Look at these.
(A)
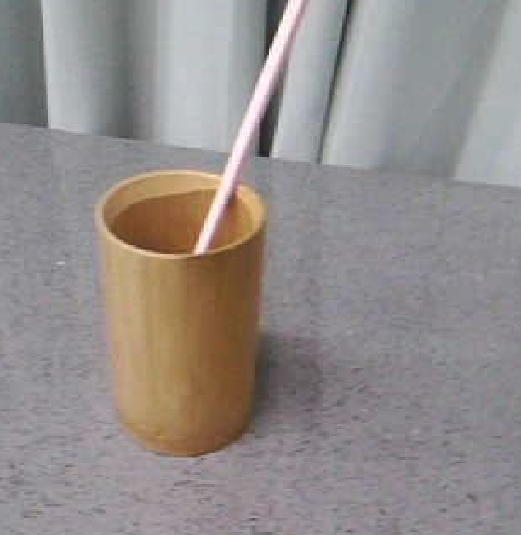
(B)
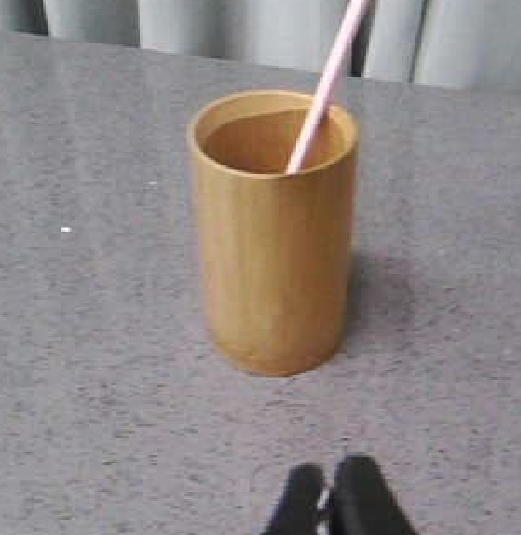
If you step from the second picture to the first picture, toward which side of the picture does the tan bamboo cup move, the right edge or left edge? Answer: left edge
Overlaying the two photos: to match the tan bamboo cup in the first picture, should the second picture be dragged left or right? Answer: left
